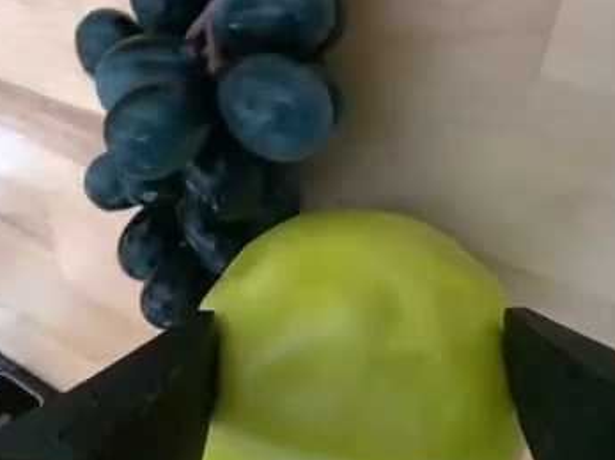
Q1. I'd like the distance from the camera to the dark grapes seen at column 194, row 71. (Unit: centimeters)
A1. 11.6

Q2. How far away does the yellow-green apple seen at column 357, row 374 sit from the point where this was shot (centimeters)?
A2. 9.6

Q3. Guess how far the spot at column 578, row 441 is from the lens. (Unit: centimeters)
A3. 8.0

